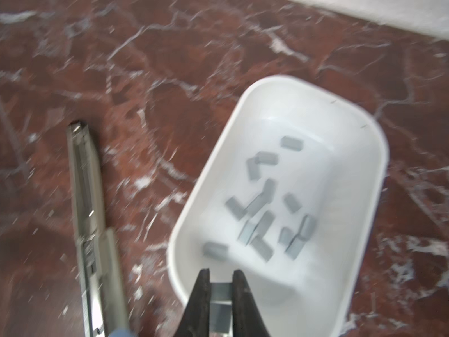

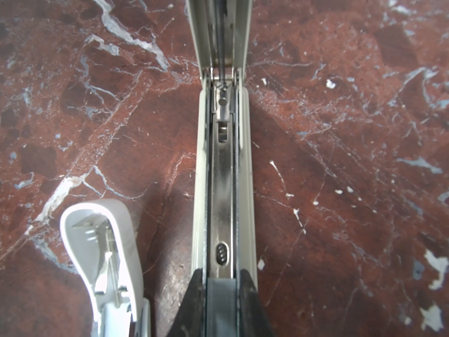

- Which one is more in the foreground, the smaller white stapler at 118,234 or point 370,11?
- Should be the smaller white stapler at 118,234.
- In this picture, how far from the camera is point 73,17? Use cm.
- I'd say 16.5 centimetres.
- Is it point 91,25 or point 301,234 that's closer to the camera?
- That's point 301,234.
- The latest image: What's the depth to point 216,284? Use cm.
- 7.8 centimetres.
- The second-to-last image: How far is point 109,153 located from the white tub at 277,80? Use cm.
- roughly 23.7 centimetres
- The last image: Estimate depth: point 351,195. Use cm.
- Its depth is about 11.0 centimetres.
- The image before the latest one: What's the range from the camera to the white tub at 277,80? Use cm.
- Somewhere near 22.0 centimetres.
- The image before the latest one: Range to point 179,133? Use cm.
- Roughly 27.2 centimetres.
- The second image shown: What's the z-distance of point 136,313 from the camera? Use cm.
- Depth: 9.3 centimetres.
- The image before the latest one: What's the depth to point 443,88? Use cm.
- Point 443,88 sits about 31.1 centimetres away.
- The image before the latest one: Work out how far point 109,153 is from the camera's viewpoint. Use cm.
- That's 26.0 centimetres.
